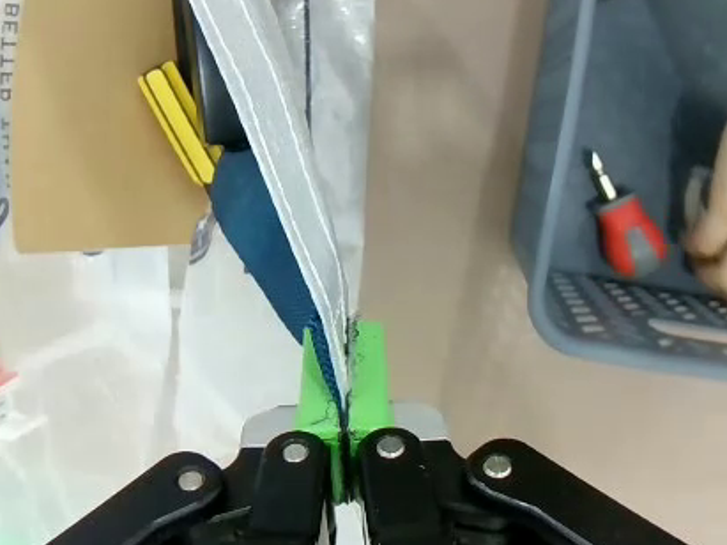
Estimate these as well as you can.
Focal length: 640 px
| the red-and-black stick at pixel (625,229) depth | 35.6 cm |
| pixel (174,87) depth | 27.3 cm |
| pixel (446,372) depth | 38.7 cm |
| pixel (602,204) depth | 35.6 cm |
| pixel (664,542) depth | 8.2 cm |
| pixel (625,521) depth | 8.8 cm |
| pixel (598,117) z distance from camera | 34.6 cm |
